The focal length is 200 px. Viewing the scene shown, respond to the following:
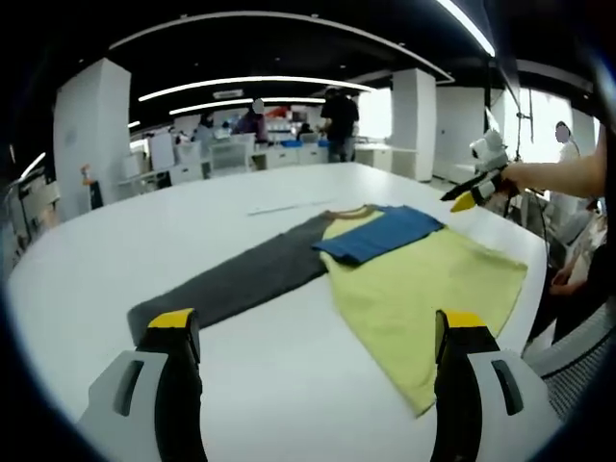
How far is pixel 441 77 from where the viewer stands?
10.633 ft

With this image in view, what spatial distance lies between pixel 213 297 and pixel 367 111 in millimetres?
6398

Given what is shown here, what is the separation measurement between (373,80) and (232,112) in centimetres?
445.3

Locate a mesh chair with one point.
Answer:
(582,360)

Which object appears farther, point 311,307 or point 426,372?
point 311,307

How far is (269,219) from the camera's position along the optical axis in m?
0.468

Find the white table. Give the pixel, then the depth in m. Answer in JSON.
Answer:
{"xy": [145, 249], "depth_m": 0.333}

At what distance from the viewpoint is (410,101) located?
140.02 inches

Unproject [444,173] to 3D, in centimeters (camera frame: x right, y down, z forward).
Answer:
(322.5, -132.9, 434.1)

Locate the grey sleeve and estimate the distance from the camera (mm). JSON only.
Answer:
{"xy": [242, 280], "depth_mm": 271}

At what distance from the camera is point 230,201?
597mm

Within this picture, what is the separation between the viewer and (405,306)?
0.738ft

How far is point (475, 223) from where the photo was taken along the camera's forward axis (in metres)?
0.440

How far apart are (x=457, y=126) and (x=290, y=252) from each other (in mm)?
5338

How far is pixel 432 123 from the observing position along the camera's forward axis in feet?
12.270

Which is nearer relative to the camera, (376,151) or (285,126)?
(376,151)

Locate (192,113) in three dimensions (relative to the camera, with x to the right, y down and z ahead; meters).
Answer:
(-4.075, -3.691, 5.005)

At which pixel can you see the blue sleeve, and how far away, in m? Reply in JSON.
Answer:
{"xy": [380, 234], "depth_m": 0.386}

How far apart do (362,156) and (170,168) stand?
2.641m

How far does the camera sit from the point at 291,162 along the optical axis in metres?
2.403

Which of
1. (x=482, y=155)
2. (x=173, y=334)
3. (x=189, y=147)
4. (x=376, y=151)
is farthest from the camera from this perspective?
(x=376, y=151)
